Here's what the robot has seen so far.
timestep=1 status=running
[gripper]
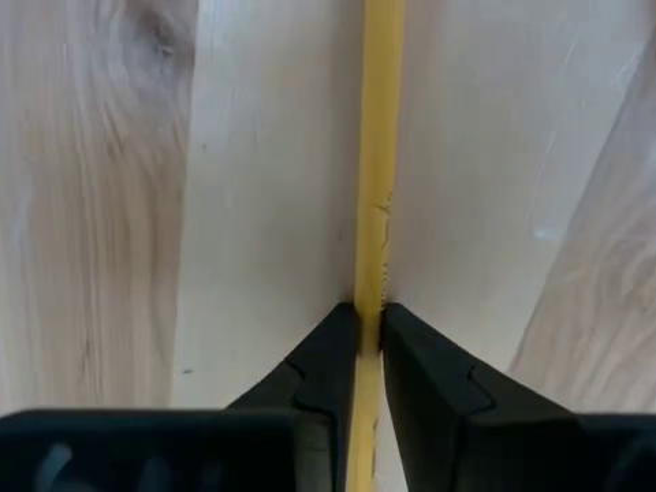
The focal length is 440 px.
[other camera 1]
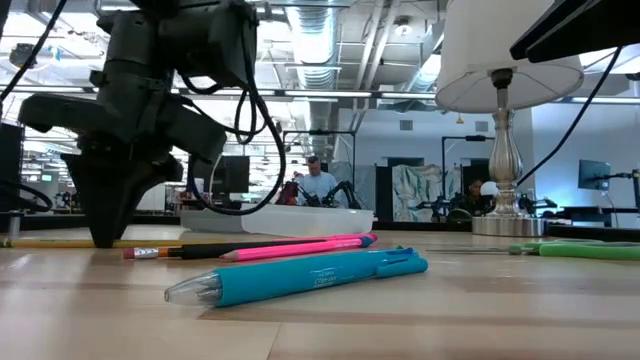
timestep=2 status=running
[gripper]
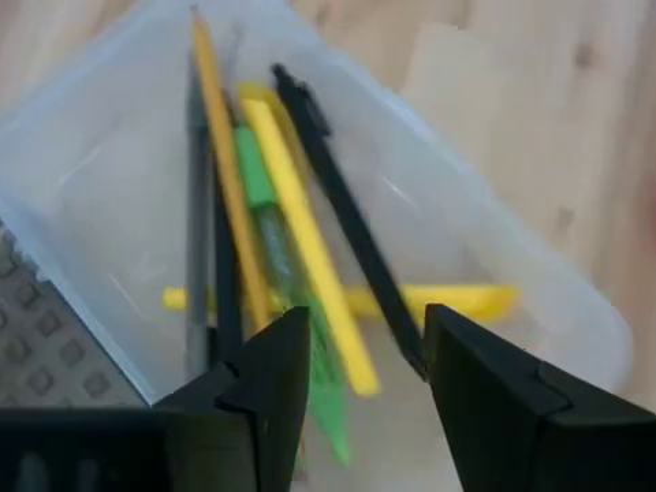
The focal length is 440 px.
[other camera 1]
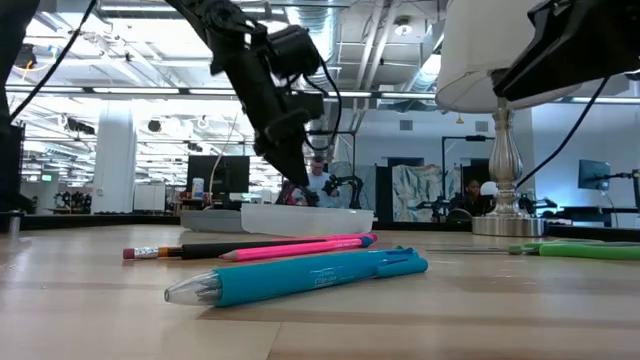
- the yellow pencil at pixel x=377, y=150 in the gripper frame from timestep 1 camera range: 8 cm
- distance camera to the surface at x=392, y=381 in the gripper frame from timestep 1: 9 cm
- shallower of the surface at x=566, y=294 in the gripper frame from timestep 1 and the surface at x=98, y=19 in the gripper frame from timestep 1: the surface at x=98, y=19 in the gripper frame from timestep 1
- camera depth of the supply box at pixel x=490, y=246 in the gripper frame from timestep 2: 18 cm
